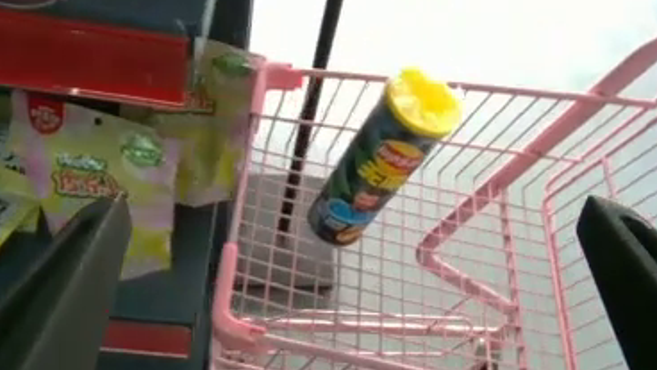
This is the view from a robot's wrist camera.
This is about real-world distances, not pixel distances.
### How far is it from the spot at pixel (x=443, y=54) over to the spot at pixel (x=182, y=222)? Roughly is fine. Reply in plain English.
The Euclidean distance from the spot at pixel (x=443, y=54) to the spot at pixel (x=182, y=222) measures 59 in.

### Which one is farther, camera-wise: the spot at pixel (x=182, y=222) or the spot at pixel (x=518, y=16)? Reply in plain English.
As for the spot at pixel (x=182, y=222) and the spot at pixel (x=518, y=16), the farther away is the spot at pixel (x=518, y=16).

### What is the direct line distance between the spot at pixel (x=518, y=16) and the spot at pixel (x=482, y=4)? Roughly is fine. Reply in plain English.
A string stretched from the spot at pixel (x=518, y=16) to the spot at pixel (x=482, y=4) would measure 6 in.

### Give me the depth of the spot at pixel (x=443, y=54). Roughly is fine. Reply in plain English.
The distance between the lens and the spot at pixel (x=443, y=54) is 80 in.

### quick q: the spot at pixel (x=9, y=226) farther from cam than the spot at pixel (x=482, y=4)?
No.

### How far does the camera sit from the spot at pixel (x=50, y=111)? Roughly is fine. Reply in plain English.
Measured from the camera, the spot at pixel (x=50, y=111) is 22 in away.

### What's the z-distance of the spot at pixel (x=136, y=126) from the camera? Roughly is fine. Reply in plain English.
The distance between the lens and the spot at pixel (x=136, y=126) is 22 in.

